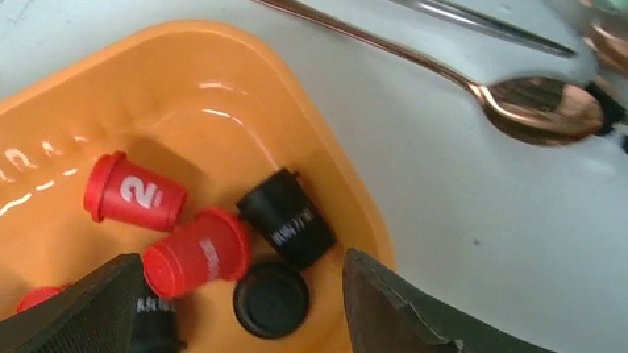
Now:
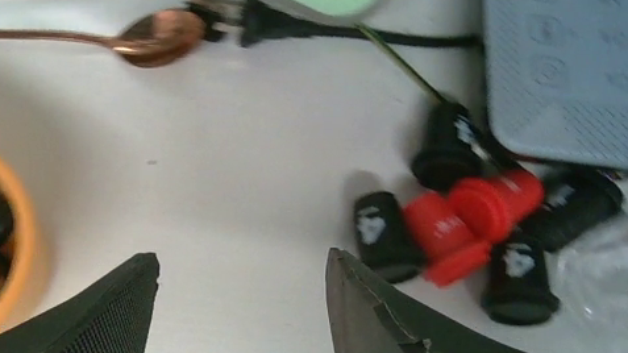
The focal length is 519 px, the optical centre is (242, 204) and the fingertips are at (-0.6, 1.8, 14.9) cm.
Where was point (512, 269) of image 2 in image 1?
out of view
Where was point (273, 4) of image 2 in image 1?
out of view
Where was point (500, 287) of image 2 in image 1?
out of view
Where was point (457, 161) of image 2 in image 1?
out of view
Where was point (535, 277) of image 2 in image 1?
out of view
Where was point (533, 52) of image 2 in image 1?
out of view
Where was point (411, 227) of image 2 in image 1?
out of view
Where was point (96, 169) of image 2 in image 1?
[415, 224]
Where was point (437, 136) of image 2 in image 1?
out of view
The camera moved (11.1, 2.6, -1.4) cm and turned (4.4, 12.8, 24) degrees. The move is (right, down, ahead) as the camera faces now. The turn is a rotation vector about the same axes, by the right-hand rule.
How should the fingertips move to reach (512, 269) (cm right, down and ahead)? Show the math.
Same point in image 1: out of view, so can't triangulate
Depth ≈ 25.7 cm
Right of the camera = (x − centre x) × depth / focal length = (512 − 242) × 25.7 / 519 = 13.4 cm
Down from the camera = (y − centre y) × depth / focal length = (269 − 204) × 25.7 / 519 = 3.2 cm
Offset = (right, down, depth) − fingertips = (13.4, 3.2, 25.7) − (-0.6, 1.8, 14.9) = (14.0, 1.4, 10.8) cm
Between the fingers? no
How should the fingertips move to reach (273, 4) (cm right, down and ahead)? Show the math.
Same point in image 1: out of view, so can't triangulate
Depth ≈ 30.4 cm
Right of the camera = (x − centre x) × depth / focal length = (273 − 242) × 30.4 / 519 = 1.8 cm
Down from the camera = (y − centre y) × depth / focal length = (4 − 204) × 30.4 / 519 = -11.7 cm
Offset = (right, down, depth) − fingertips = (1.8, -11.7, 30.4) − (-0.6, 1.8, 14.9) = (2.4, -13.5, 15.5) cm
Between the fingers? no
